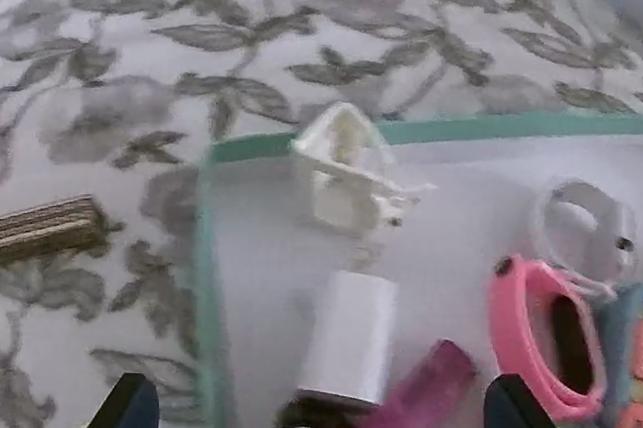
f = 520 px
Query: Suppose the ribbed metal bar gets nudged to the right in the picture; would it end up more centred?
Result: yes
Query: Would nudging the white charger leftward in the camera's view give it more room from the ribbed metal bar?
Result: no
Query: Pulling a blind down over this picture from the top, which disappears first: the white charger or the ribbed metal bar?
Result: the ribbed metal bar
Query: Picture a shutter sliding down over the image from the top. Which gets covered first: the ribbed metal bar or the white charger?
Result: the ribbed metal bar
